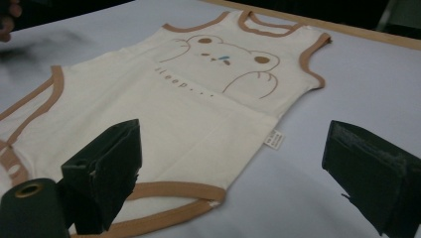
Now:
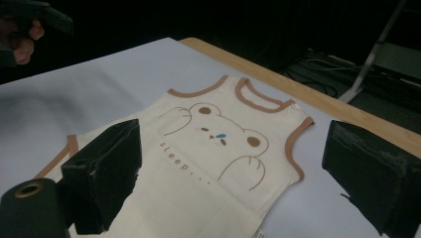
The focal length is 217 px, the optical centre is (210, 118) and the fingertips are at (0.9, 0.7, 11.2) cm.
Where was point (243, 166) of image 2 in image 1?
[252, 79]
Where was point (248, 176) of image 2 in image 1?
[258, 87]
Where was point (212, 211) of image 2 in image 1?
[218, 118]
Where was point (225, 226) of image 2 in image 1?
[234, 129]
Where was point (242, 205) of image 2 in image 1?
[253, 111]
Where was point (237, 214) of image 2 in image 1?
[248, 118]
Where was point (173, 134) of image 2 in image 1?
[169, 60]
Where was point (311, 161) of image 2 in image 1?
[331, 70]
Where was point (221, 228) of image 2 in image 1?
[229, 131]
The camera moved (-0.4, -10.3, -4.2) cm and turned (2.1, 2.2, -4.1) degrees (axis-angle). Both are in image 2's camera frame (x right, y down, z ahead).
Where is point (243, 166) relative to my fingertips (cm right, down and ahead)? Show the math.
In image 1: (252, 79)
Lens distortion: small
Without the rotation = (252, 79) rotated by (-2.1, -2.2, 4.1) degrees = (246, 90)
Parallax in y = 90 - 166 = -76 px
Pixels from centre = 90 - 118 = -28 px
Depth = (focal length * move down - pixels from centre * move ahead) / parallax = (217 * (-10.3) - (-28) * (-4.2)) / (-76) = (-2235.1 - 117.6) / (-76) = -2352.7 / (-76) = 31.0 cm
Right of the camera = (x - centre x) * depth / focal length = (243 - 210) * 31.0 / 217 = 4.7 cm
Down from the camera = (y - centre y) * depth / focal length = (166 - 118) * 31.0 / 217 = 6.9 cm
From the fingertips = (right, down, depth) - fingertips = (4.7, 6.9, 31.0) - (0.9, 0.7, 11.2) = (3.8, 6.2, 19.8) cm
Would closing now pinch that exact spot? no
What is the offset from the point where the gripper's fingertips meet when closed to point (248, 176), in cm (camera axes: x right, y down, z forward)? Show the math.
In image 1: (258, 87)
Lens distortion: small
Without the rotation = (258, 87) rotated by (-2.1, -2.2, 4.1) degrees = (251, 98)
Parallax in y = 98 - 176 = -78 px
Pixels from centre = 98 - 118 = -20 px
Depth = (focal length * move down - pixels from centre * move ahead) / parallax = (217 * (-10.3) - (-20) * (-4.2)) / (-78) = (-2235.1 - 84) / (-78) = -2319.1 / (-78) = 29.7 cm
Right of the camera = (x - centre x) * depth / focal length = (248 - 210) * 29.7 / 217 = 5.2 cm
Down from the camera = (y - centre y) * depth / focal length = (176 - 118) * 29.7 / 217 = 7.9 cm
From the fingertips = (right, down, depth) - fingertips = (5.2, 7.9, 29.7) - (0.9, 0.7, 11.2) = (4.3, 7.2, 18.5) cm
Would closing now pinch that exact spot? no
